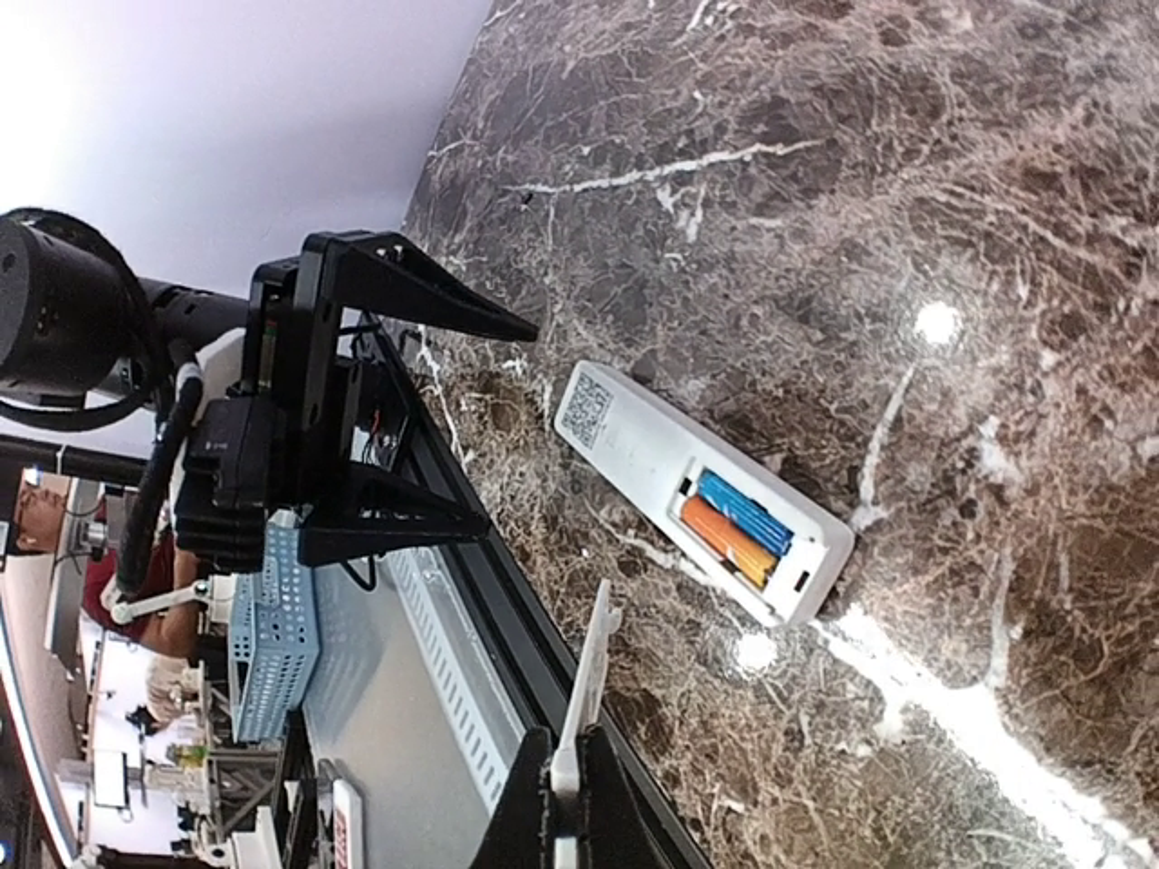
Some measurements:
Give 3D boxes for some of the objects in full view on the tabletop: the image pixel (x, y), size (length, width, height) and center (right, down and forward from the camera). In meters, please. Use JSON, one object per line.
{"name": "white remote control", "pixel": [775, 551], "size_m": [0.143, 0.038, 0.021], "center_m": [0.039, 0.014, 0.222]}

